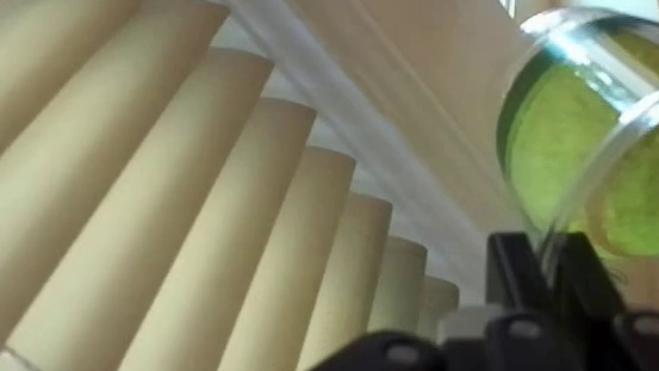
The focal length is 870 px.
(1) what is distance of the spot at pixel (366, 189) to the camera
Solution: 280 mm
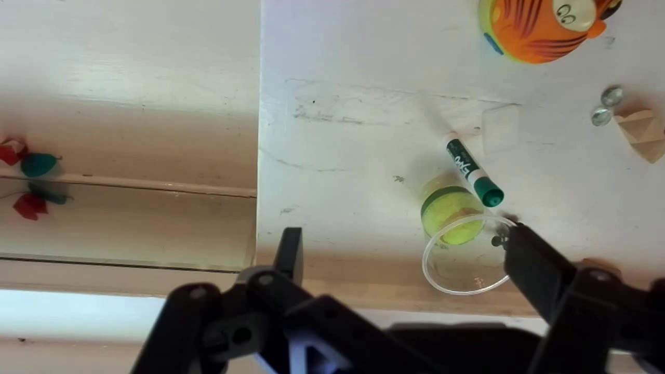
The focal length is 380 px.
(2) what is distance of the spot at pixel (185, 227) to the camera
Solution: 661 mm
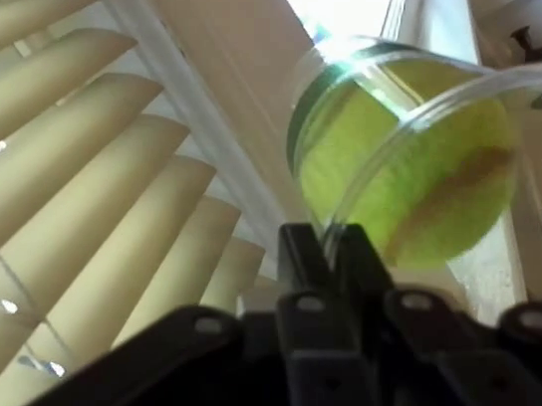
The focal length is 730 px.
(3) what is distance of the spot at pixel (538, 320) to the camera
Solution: 125 mm
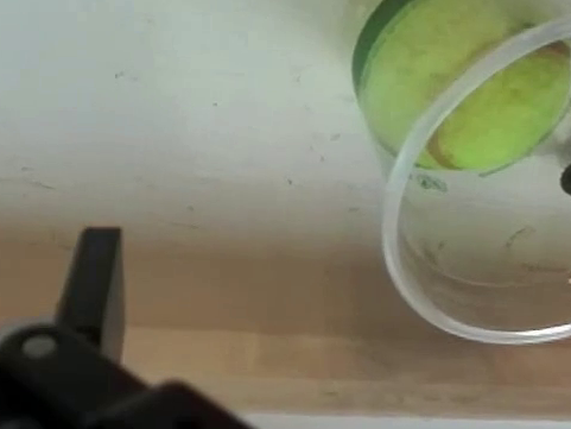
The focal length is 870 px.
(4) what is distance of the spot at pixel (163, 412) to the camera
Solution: 94 mm
